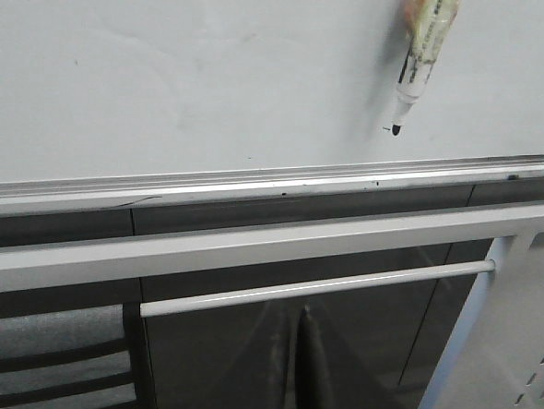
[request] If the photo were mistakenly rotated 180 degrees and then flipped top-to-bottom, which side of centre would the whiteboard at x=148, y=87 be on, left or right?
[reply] right
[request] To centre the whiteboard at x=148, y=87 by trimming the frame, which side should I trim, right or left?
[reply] right
